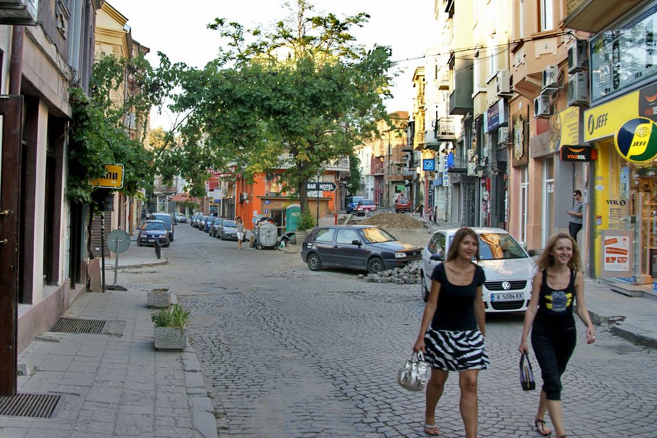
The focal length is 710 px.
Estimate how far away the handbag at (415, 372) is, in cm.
542.0
